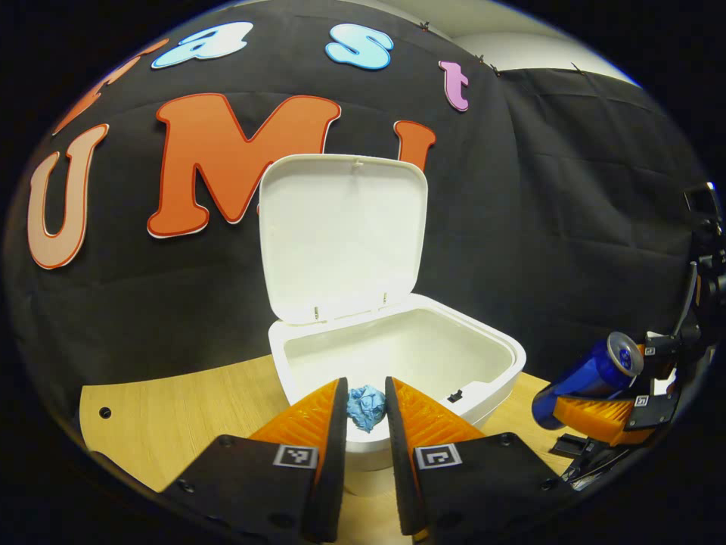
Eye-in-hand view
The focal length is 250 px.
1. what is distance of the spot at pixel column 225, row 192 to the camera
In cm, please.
Estimated at 35.8 cm.
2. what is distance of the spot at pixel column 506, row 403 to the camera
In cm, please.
Estimated at 38.2 cm.
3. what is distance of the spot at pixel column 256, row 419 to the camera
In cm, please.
Estimated at 37.0 cm.
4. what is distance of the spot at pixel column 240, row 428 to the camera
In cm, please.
Estimated at 33.5 cm.
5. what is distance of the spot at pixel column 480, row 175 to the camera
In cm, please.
Estimated at 75.1 cm.
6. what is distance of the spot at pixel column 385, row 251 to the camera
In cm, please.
Estimated at 29.6 cm.
